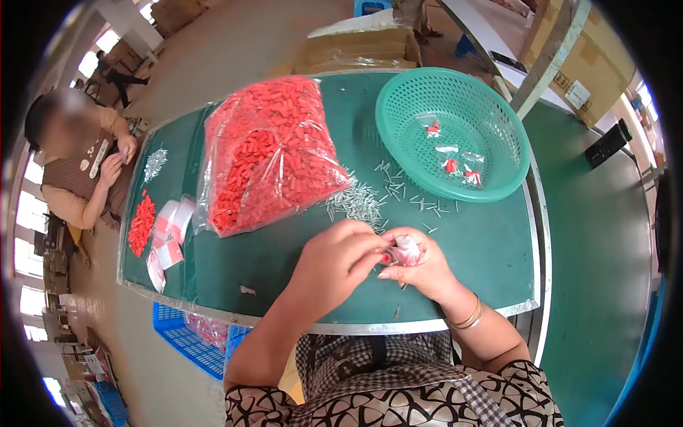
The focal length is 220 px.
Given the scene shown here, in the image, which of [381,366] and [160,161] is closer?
[381,366]

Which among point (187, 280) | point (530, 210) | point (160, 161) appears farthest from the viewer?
point (160, 161)

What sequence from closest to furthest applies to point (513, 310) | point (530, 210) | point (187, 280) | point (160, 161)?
point (513, 310) → point (530, 210) → point (187, 280) → point (160, 161)

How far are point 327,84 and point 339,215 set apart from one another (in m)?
0.351

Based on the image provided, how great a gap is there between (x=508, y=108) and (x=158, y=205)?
849mm

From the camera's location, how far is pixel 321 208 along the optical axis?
15.00 inches

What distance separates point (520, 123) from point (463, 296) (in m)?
0.317

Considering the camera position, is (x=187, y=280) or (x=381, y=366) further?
(x=187, y=280)

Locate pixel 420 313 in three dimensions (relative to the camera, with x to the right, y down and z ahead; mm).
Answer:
(131, 149, 323)

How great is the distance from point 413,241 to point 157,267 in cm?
55.4

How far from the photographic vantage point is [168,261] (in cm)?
38.6

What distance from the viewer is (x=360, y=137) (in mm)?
410

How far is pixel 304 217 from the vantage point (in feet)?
1.265

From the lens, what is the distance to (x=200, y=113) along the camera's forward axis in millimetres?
510

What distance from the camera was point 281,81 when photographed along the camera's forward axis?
37.1 cm

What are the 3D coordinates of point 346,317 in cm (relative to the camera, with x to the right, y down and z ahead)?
(0.9, 15.4, 33.5)

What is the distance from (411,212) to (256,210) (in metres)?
0.269

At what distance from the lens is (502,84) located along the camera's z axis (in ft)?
1.255

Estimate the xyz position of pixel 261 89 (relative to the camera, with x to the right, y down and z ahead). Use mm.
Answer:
(-160, -270, 361)

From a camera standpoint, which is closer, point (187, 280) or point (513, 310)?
point (513, 310)

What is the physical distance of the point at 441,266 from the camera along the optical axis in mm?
259

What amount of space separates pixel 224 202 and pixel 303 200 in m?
0.162

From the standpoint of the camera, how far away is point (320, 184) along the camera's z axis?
362mm
